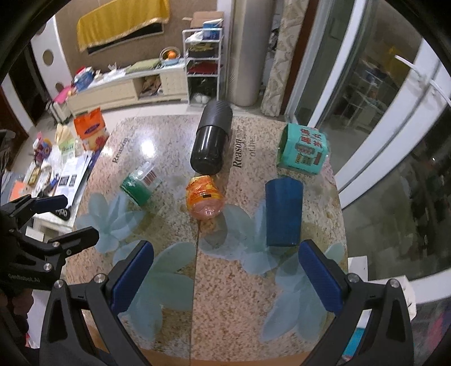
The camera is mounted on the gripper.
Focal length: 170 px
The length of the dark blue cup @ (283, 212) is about 123 millimetres.
